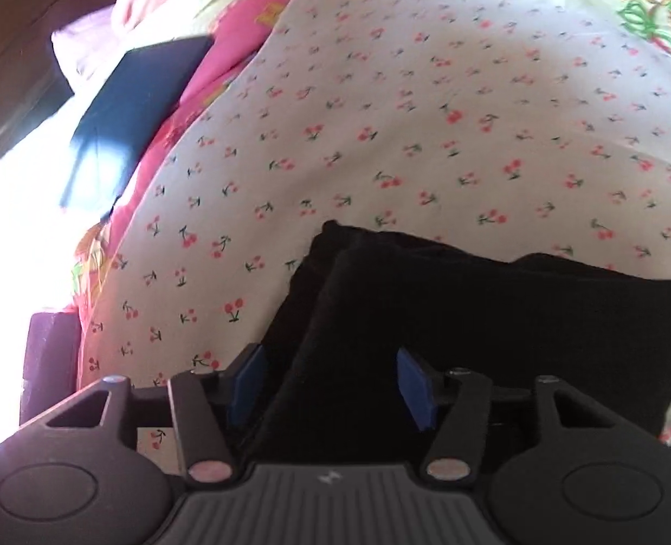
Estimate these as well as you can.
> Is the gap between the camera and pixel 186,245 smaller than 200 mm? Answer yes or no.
no
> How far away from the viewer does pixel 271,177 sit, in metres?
Pixel 271,177 sits about 0.279 m away.
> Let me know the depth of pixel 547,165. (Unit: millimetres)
About 245 mm from the camera.
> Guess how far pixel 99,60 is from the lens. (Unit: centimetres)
Around 46.2 cm.
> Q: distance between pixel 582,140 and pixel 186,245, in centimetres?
30.2 cm or so.
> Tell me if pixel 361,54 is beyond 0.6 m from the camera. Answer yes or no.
no
